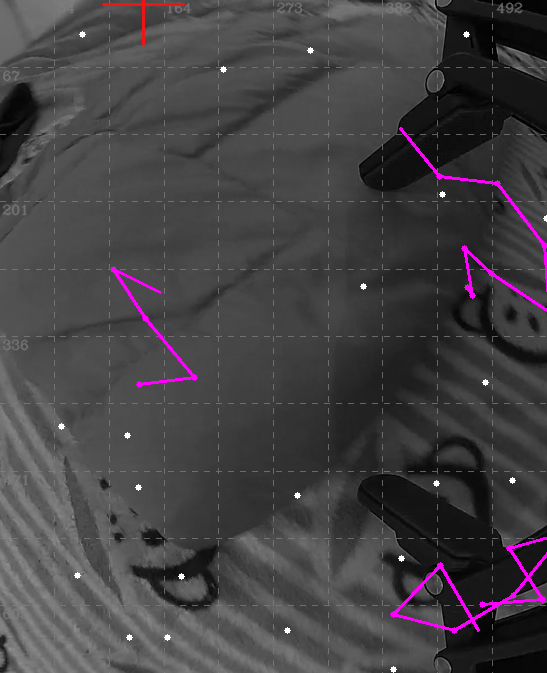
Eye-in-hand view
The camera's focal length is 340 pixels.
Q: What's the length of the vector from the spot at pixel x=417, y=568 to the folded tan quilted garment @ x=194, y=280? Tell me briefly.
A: Roughly 0.136 m.
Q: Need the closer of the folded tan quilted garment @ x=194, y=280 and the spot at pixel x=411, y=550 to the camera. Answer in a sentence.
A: It's the spot at pixel x=411, y=550.
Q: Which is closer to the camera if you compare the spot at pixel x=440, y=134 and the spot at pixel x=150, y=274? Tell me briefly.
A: the spot at pixel x=440, y=134
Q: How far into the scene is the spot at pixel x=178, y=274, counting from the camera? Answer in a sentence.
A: That's 0.106 m.
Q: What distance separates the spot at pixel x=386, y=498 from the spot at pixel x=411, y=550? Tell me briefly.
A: 0.021 m or so.
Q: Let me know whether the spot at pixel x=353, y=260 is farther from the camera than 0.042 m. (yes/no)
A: yes
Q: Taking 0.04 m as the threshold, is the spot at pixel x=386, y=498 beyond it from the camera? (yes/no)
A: yes
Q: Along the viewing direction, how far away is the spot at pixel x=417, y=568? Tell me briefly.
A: Maybe 0.104 m.
